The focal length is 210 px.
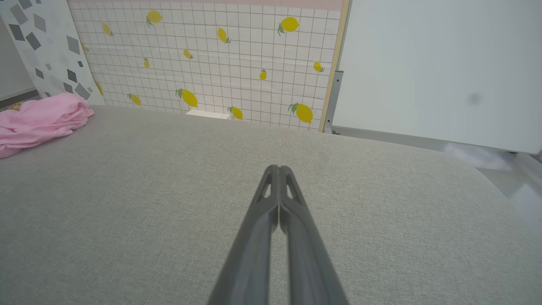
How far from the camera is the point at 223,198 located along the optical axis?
0.300 m

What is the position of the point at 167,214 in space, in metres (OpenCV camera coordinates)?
(-0.136, 0.084, 0.273)

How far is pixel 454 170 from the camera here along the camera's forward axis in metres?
0.406

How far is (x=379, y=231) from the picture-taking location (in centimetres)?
26.9

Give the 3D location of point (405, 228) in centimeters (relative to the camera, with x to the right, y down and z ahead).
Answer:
(17.7, 10.2, 27.5)

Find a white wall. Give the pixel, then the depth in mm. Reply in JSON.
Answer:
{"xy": [432, 67], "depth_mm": 878}

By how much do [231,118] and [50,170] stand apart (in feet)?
2.585

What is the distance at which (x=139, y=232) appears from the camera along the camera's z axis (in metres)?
0.253

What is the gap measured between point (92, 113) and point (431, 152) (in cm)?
80.2

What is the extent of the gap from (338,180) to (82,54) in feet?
4.680

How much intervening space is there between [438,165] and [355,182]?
0.211m

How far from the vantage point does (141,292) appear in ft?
0.677

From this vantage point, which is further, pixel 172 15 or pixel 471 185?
pixel 172 15

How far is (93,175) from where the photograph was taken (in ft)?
1.063

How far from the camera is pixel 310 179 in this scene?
0.340 meters

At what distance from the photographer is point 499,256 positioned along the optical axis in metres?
0.250

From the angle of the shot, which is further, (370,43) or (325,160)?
(370,43)

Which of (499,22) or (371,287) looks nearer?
(371,287)
